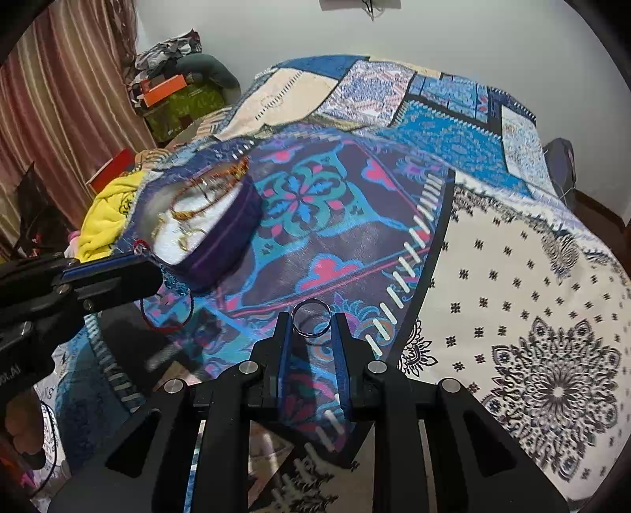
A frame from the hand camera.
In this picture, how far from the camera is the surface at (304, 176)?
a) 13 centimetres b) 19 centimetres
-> b) 19 centimetres
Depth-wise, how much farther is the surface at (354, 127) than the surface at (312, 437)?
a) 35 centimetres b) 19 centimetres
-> b) 19 centimetres
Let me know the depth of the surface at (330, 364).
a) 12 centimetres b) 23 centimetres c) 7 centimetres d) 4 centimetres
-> a) 12 centimetres
